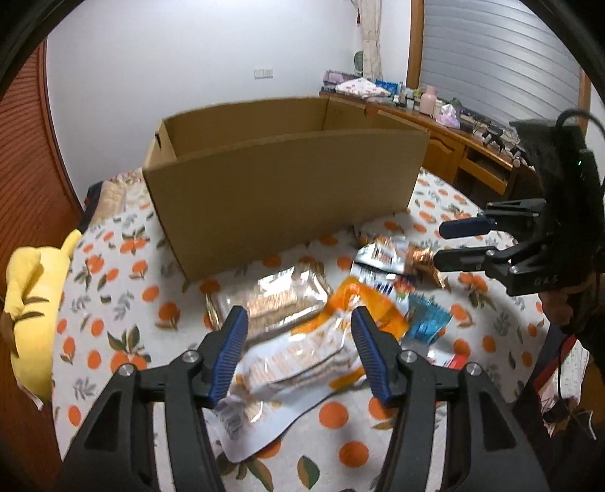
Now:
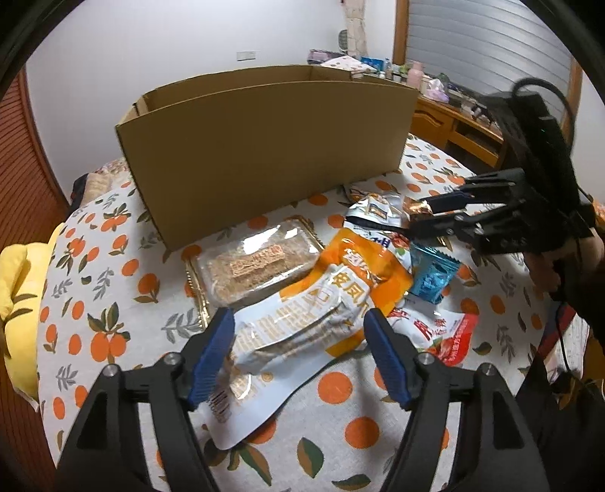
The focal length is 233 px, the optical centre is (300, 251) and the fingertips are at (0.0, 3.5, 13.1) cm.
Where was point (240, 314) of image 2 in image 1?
[255, 349]
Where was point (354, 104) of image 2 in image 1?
[367, 153]
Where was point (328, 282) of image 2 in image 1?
[333, 327]
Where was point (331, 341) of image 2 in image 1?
[332, 377]
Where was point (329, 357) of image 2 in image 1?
[330, 390]
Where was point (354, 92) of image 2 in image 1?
[366, 141]
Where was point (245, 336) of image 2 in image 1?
[259, 370]
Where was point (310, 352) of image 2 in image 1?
[314, 385]
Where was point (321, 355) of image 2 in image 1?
[324, 388]
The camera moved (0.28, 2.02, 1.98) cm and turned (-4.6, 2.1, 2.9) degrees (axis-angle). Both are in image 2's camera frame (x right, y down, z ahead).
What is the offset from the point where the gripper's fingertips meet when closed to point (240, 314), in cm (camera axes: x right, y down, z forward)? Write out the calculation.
Match in image 1: (255, 349)
Lens distortion: too large to triangulate
Depth by eye: about 13.6 cm
Right of the camera: about -3.7 cm
Down from the camera: about 3.9 cm
From the fingertips = (right, down, depth) - fingertips = (-3.7, 3.9, 13.6) - (0.0, 3.5, 13.1) = (-3.7, 0.4, 0.5) cm
Between the fingers? maybe
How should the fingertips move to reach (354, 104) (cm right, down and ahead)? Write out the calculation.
Match in image 1: (367, 153)
Lens distortion: too large to triangulate
Depth by eye: about 18.0 cm
Right of the camera: about 5.0 cm
Down from the camera: about -13.6 cm
From the fingertips = (right, down, depth) - fingertips = (5.0, -13.6, 18.0) - (0.0, 3.5, 13.1) = (5.0, -17.1, 4.9) cm
Between the fingers? no
